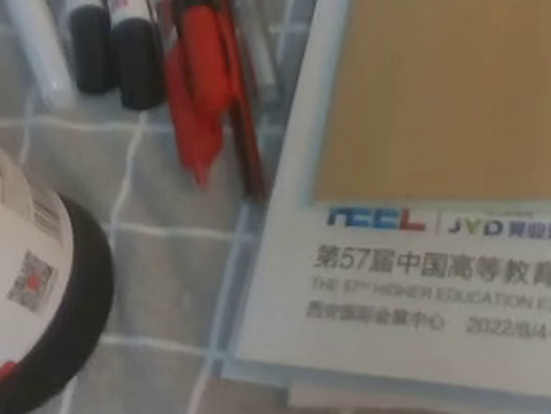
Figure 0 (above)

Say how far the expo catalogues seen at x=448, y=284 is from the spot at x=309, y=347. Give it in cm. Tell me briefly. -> Roughly 4 centimetres.
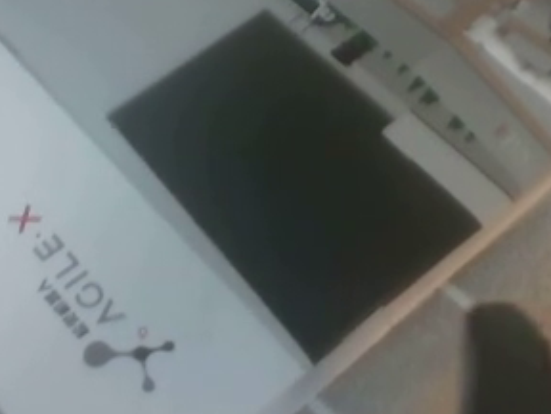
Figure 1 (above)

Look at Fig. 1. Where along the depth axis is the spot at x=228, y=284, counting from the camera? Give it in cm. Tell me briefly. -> 25 centimetres, roughly.
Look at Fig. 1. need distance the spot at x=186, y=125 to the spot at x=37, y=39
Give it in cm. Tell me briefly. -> Somewhere around 4 centimetres.
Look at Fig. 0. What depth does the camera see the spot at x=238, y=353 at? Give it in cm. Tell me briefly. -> It's roughly 34 centimetres from the lens.
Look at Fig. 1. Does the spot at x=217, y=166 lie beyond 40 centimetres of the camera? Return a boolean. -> false
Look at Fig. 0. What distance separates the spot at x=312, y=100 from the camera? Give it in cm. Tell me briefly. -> That's 36 centimetres.
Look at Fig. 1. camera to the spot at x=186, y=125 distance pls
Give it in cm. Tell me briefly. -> Its depth is about 27 centimetres.
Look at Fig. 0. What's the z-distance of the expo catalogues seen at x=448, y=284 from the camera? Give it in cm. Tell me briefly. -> Close to 32 centimetres.
